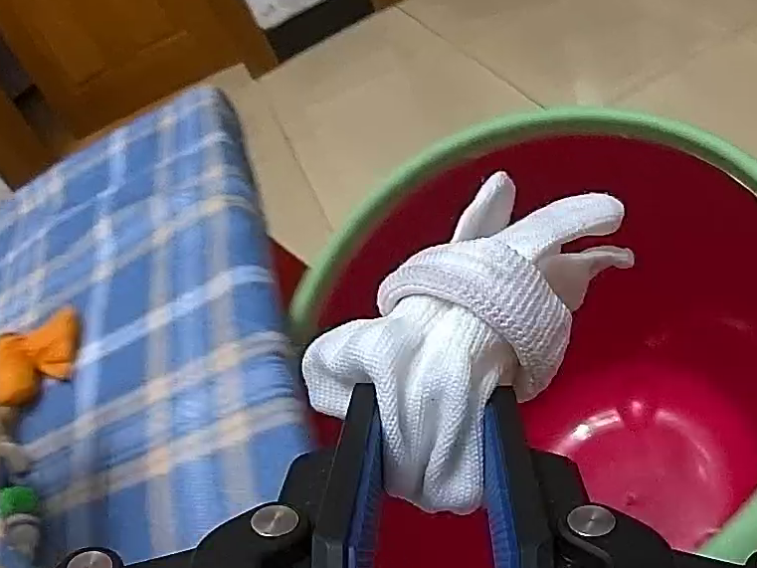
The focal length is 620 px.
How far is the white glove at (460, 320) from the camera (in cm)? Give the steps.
Actual size ≈ 4.0 cm
Edges: (387, 275), (553, 377)
Size in the image = √((553 − 387)² + (377 − 275)²) = 195 px
Distance from the camera = focal length × actual size ÷ size in the image = 620 × 4.0 ÷ 195 = 12.7 cm
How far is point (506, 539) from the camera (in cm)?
7.4
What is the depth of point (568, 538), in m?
0.073
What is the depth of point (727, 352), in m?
0.339
